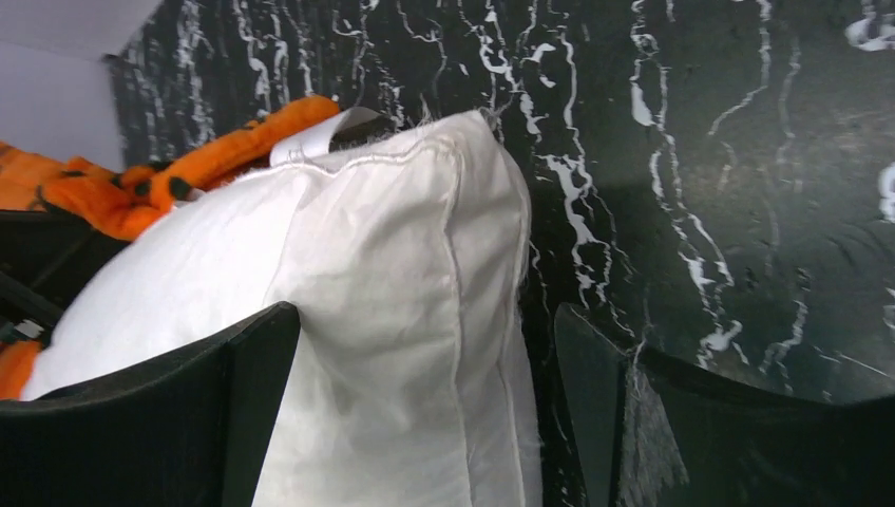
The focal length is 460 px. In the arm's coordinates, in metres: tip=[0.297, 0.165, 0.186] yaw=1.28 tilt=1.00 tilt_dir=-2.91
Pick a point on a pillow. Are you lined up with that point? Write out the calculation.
Pillow: pixel (359, 232)
Spot straight below the gripper: (424, 312)
Error right in the image ≈ -0.010 m
Error up in the image ≈ 0.025 m
Image right, in the arm's axes = (cos(yaw), sin(yaw)) = (cos(1.28), sin(1.28)) = (0.287, 0.958)
Image up, in the arm's axes = (-sin(yaw), cos(yaw)) = (-0.958, 0.287)
Move = error right · image right + error up · image up = -0.010 · (0.287, 0.958) + 0.025 · (-0.958, 0.287) = (-0.027, -0.002) m
Goal = tip + move = (0.297, 0.165) + (-0.027, -0.002) = (0.270, 0.163) m
Length of the move = √((-0.027)² + (-0.002)²) = 0.027 m
Lined up (within 0.02 m)? 0.027 ≥ 0.02, so no
